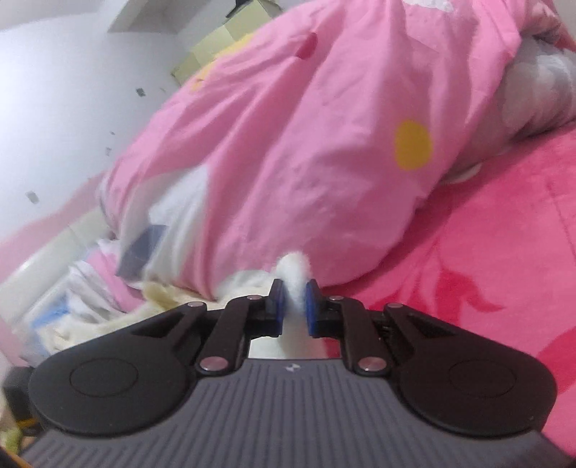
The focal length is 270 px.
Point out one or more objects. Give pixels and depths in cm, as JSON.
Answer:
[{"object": "pink duvet", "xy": [323, 126], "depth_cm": 21.0}]

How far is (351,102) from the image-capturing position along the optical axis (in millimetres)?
204

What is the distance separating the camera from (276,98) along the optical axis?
232 millimetres

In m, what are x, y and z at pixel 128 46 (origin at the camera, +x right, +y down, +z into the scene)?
(-1.513, -1.696, 1.695)

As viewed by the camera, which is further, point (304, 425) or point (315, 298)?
point (315, 298)

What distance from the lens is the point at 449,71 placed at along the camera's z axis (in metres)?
0.201

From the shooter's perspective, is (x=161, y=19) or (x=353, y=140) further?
(x=161, y=19)

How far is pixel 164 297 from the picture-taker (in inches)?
10.84

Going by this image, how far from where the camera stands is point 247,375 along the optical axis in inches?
2.17

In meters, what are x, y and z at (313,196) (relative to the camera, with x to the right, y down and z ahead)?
(0.017, -0.028, 0.216)

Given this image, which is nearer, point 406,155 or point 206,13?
point 406,155

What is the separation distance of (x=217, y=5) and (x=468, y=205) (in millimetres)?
2892

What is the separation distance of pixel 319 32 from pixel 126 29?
2812mm

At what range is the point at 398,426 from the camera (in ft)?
0.125

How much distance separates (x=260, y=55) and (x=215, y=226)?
0.199 m

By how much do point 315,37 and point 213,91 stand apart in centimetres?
12.6

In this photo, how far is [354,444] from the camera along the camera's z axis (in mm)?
35

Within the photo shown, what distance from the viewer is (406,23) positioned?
19.5cm
